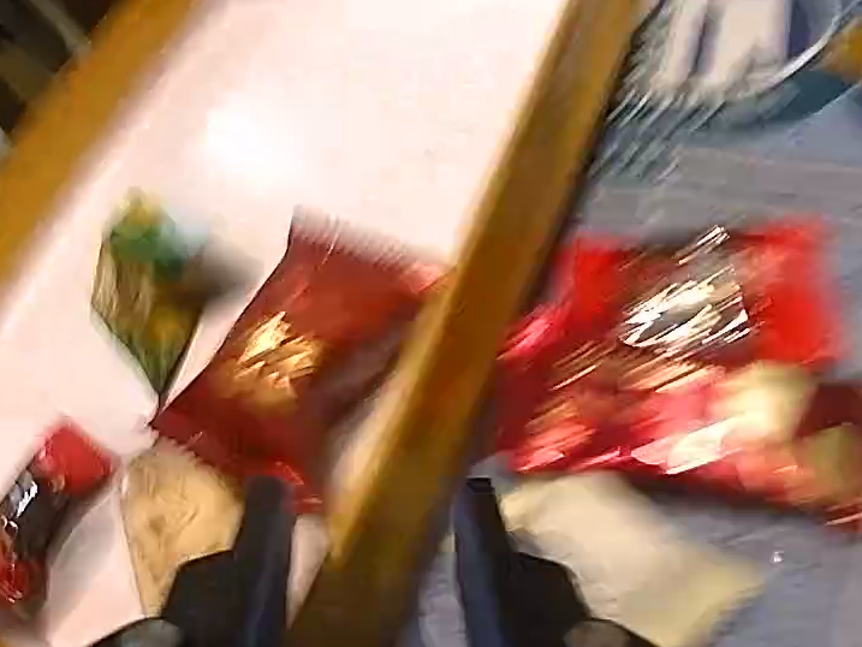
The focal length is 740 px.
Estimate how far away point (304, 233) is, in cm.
19.5
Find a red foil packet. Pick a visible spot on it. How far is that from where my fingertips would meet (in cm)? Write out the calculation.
Where the fingertips would meet: at (378, 511), depth ≈ 12.9 cm
Red foil packet: at (316, 337), depth ≈ 17.0 cm
Ahead = object depth - fingertip depth = 17.0 - 12.9 = 4.1 cm
Right of the fingertips ≈ -1.4 cm
Down from the fingertips ≈ -3.0 cm
Distance = sqrt(ahead^2 + right^2 + down^2) = sqrt(4.1^2 + (-1.4)^2 + (-3.0)^2) = 5.3 cm
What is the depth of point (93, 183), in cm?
31.9
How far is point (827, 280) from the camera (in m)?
0.148
